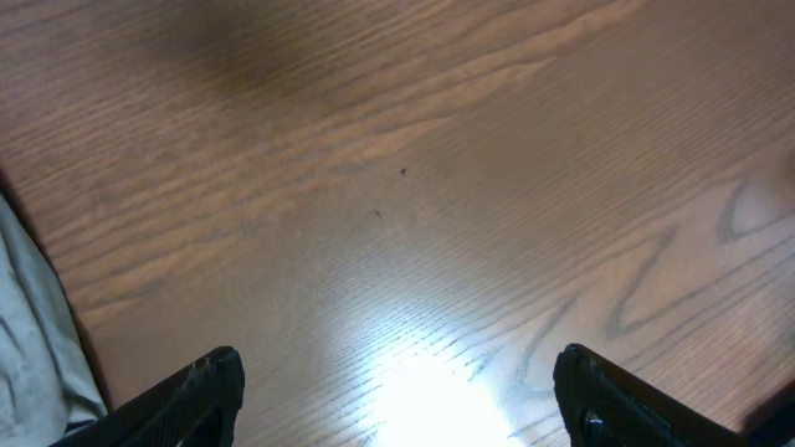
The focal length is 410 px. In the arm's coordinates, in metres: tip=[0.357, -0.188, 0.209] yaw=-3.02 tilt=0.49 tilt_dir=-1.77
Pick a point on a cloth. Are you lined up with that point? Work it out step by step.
Cloth: pixel (51, 399)
Spot straight below the gripper: (350, 270)
Error right in the picture: about -0.181 m
Error up in the picture: about -0.075 m
Picture right, in the arm's axes = (cos(yaw), sin(yaw)) = (cos(-3.02), sin(-3.02)) = (-0.993, -0.121)
Picture up, in the arm's axes = (-sin(yaw), cos(yaw)) = (0.121, -0.993)
Move = error right * picture right + error up * picture up = -0.181 * (-0.993, -0.121) + (-0.075) * (0.121, -0.993) = (0.171, 0.096) m
Goal = tip + move = (0.357, -0.188) + (0.171, 0.096) = (0.528, -0.092) m
Distance to move = sqrt(0.171^2 + 0.096^2) = 0.196 m
Lined up (within 0.02 m)? 0.196 >= 0.02, so no
